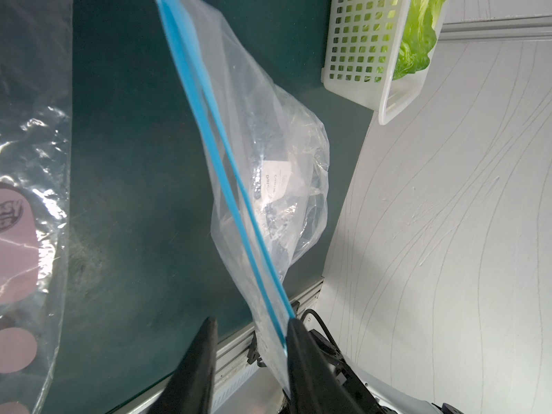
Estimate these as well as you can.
the point at column 503, row 338 camera depth:
23.2 inches
the point at column 390, row 188 to the point at column 23, row 66 straight line:
30.2 inches
the point at column 126, row 277/the point at column 428, row 111 closer to camera:
The point at column 126, row 277
nearer the camera, the point at column 67, row 316 or the point at column 23, row 66:
The point at column 23, row 66
closest to lens, the point at column 390, row 188 or the point at column 31, row 31:
The point at column 31, row 31
true distance the point at column 503, row 338 to the point at column 31, row 31:
34.5 inches
